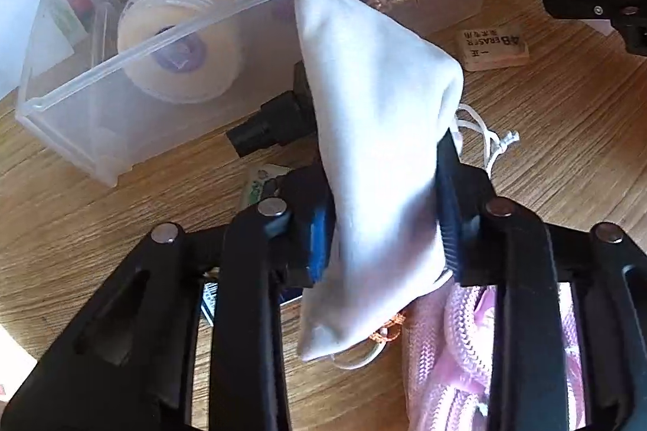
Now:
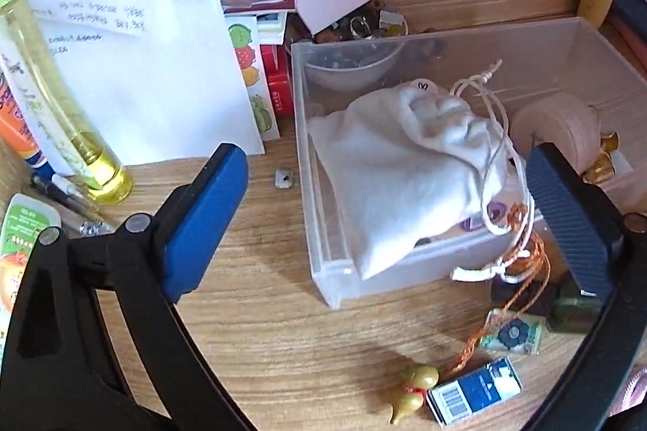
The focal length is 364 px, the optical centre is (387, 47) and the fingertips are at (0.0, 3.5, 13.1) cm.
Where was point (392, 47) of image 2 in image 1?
out of view
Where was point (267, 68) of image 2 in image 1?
out of view
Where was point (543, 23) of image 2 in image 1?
out of view
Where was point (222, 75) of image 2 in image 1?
out of view
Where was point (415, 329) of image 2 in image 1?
[183, 200]
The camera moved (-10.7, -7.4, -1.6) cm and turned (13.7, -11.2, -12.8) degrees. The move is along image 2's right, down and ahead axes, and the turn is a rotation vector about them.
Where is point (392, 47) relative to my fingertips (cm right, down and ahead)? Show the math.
Match in image 1: out of view, so can't triangulate
Estimated depth ≈ 27.0 cm
Right of the camera = (x − centre x) × depth ÷ focal length = (392 − 387) × 27.0 ÷ 364 = 0.4 cm
Down from the camera = (y − centre y) × depth ÷ focal length = (47 − 47) × 27.0 ÷ 364 = 0.0 cm
From the fingertips = (right, down, depth) − fingertips = (0.4, 0.0, 27.0) − (0.0, 3.5, 13.1) = (0.4, -3.5, 13.9) cm
Would closing now pinch that exact spot? no
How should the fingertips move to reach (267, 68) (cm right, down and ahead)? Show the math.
Match in image 1: out of view, so can't triangulate
Estimated depth ≈ 24.9 cm
Right of the camera ≈ -8.6 cm
Down from the camera ≈ 1.5 cm
From the fingertips = (right, down, depth) − fingertips = (-8.6, 1.5, 24.9) − (0.0, 3.5, 13.1) = (-8.6, -2.0, 11.8) cm
Would closing now pinch that exact spot? no
